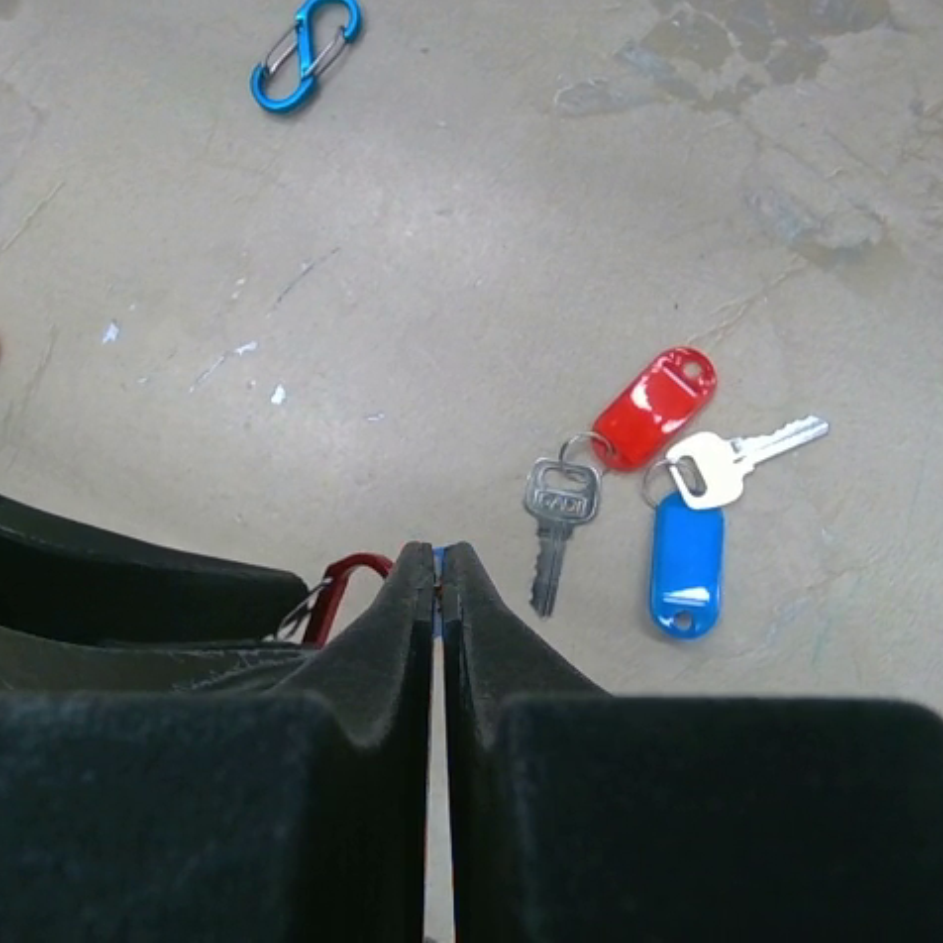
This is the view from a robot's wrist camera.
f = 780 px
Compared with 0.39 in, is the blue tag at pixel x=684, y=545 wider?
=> Yes
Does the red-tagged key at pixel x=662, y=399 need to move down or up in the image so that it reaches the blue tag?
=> Down
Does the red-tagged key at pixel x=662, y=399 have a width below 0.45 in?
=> No
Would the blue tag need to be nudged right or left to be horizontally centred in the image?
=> Left
